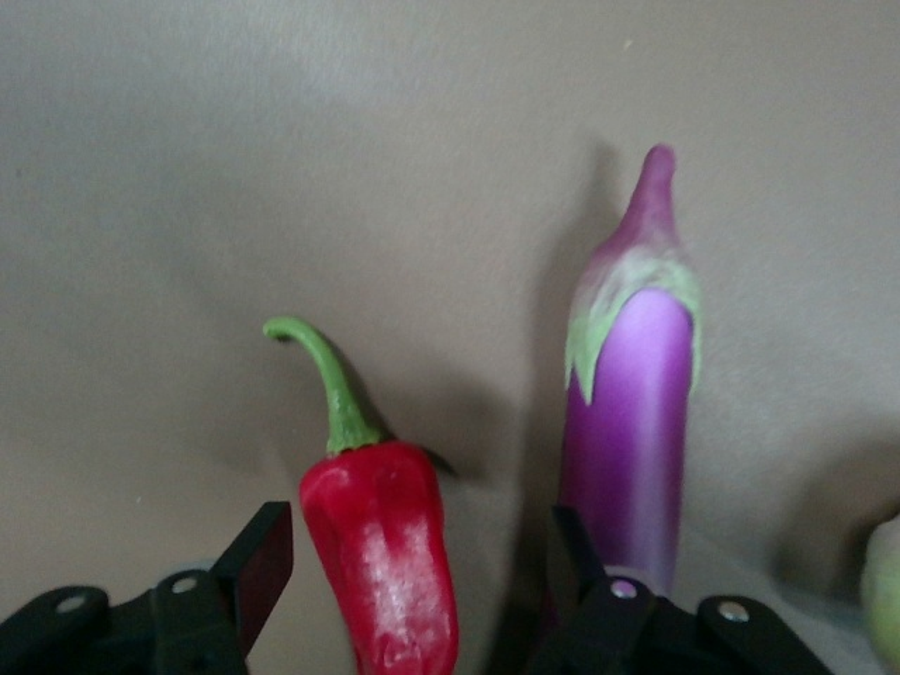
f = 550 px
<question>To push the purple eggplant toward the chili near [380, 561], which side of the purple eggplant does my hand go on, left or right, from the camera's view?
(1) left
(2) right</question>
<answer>2</answer>
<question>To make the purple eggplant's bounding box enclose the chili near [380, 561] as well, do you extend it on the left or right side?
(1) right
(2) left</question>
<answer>2</answer>
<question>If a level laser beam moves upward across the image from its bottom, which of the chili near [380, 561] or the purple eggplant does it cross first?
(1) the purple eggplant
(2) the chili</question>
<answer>2</answer>
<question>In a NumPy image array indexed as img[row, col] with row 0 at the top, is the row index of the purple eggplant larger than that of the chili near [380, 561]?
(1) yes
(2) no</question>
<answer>2</answer>
